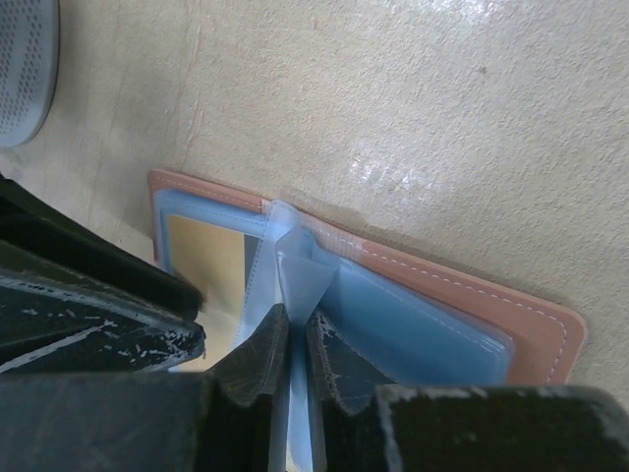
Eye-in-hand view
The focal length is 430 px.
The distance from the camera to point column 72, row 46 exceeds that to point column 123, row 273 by 4cm.
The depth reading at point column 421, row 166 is 11cm.
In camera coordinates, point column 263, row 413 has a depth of 6cm.
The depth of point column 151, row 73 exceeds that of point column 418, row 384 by 4cm.
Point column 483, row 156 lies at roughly 11cm from the camera.
